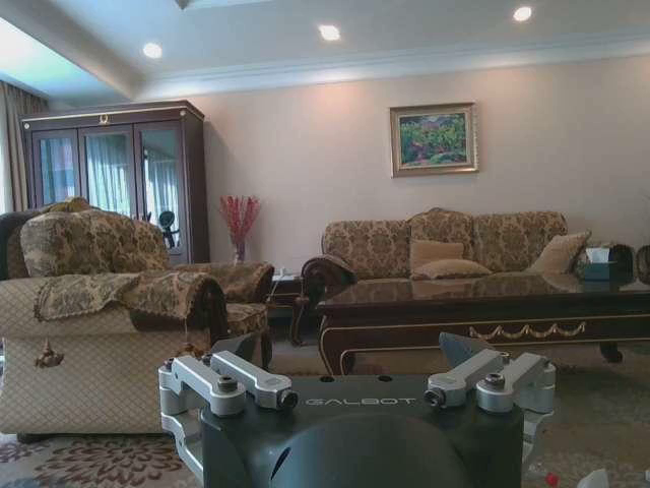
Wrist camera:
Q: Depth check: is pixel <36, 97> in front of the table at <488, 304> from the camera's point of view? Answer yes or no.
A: no
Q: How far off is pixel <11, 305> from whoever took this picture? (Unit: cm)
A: Close to 143.0 centimeters.
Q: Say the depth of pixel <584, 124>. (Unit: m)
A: 3.565 meters from the camera.
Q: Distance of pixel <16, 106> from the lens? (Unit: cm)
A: Around 357.4 centimeters.
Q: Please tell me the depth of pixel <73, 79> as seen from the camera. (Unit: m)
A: It's roughly 3.407 meters from the lens.
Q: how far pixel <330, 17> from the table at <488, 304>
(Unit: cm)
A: About 258.8 centimeters apart.
